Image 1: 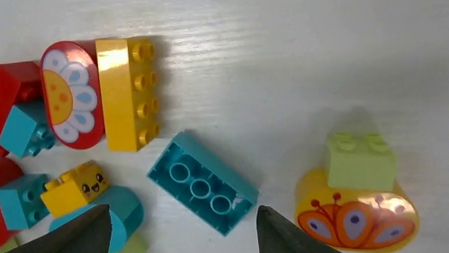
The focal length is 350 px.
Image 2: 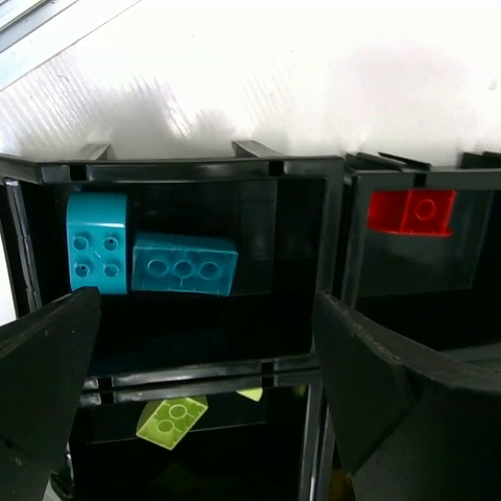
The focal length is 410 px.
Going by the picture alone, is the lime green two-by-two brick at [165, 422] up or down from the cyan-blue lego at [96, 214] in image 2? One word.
down

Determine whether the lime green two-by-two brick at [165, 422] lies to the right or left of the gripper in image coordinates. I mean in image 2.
left

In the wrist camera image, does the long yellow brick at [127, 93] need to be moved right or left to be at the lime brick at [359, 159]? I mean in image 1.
right

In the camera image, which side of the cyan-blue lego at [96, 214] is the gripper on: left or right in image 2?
right

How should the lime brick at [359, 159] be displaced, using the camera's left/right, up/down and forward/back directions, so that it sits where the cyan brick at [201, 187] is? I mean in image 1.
80 mm left, 16 mm down, 42 mm forward

